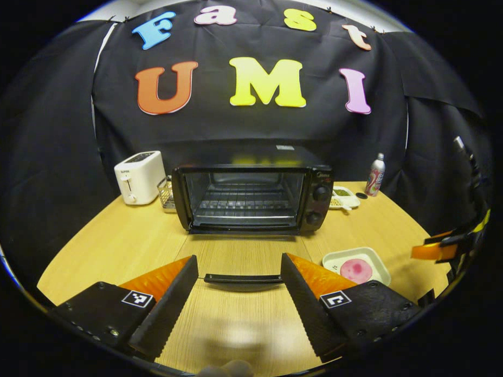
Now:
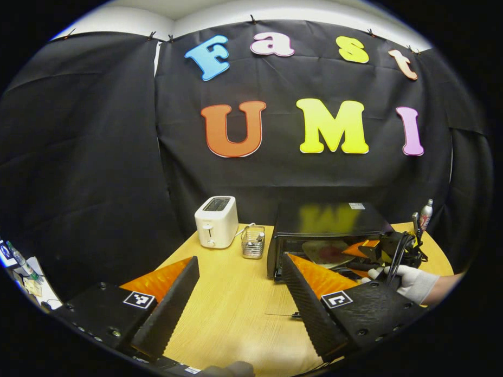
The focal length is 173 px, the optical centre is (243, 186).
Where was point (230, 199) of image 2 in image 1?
[154, 152]
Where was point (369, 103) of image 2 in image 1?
[309, 63]
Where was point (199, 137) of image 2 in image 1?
[131, 99]
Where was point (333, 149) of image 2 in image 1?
[266, 101]
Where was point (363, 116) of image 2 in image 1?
[301, 73]
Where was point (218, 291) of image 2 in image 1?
[132, 248]
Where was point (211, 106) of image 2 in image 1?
[145, 70]
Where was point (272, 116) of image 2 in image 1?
[204, 74]
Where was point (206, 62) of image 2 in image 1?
[150, 34]
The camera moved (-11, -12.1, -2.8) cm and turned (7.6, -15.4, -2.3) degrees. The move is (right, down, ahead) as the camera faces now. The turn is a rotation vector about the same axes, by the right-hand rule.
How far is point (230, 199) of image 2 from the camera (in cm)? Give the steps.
In image 1: (154, 152)
Lens distortion: too large to triangulate
Depth ≈ 68.6 cm
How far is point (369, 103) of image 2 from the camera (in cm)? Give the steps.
In image 1: (309, 63)
Lens distortion: too large to triangulate
Depth ≈ 55.8 cm
